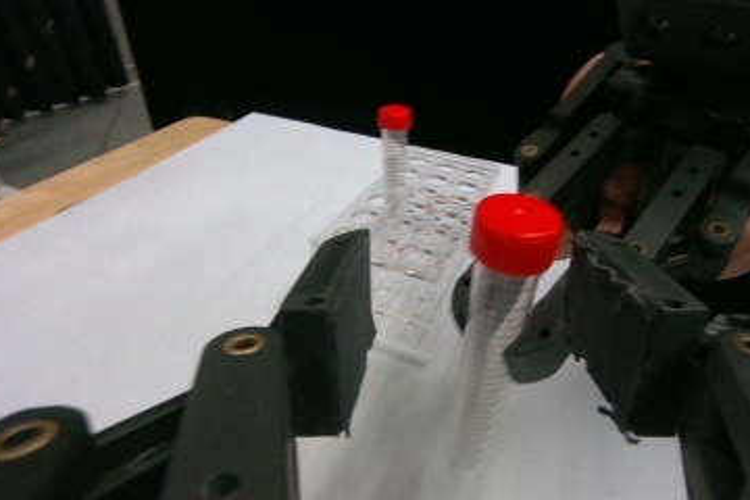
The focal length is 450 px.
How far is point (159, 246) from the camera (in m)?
0.362
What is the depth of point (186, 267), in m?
0.345
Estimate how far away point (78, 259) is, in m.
0.341
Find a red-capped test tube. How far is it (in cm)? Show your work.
Pixel: (394, 113)
Endpoints: (394, 105), (394, 217)
Apparent span = 217 - 105 = 112 px
Physical span ≈ 7.4 cm
Distance from the camera = focal length × physical span / apparent span = 450 × 7.4 / 112 = 29.7 cm
